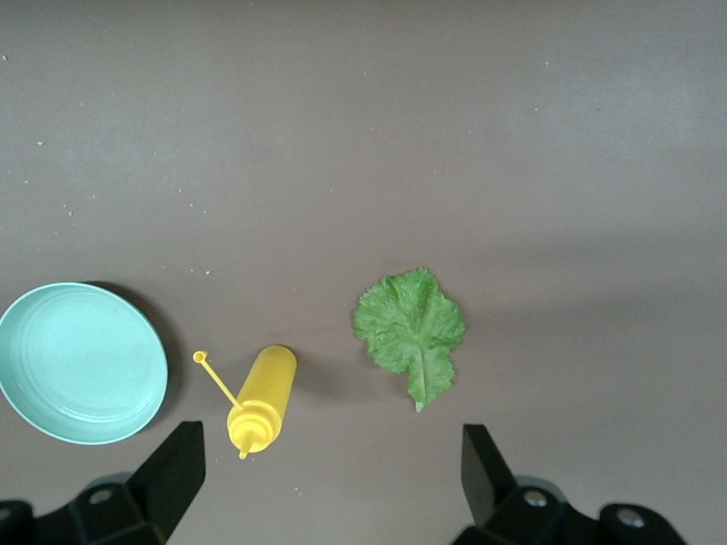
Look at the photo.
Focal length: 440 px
Compared with the leaf, the yellow squeeze bottle sits to the left in the photo.
Vertical direction in the photo, the yellow squeeze bottle to the leaf: up.
